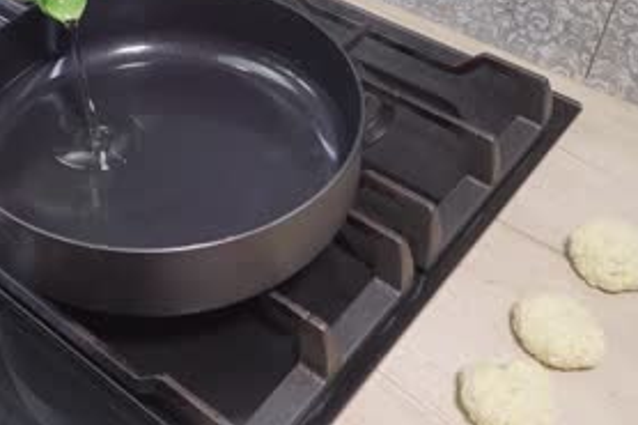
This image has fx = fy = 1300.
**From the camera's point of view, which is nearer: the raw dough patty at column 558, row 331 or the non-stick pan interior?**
raw dough patty

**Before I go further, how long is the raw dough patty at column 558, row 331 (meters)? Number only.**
0.056

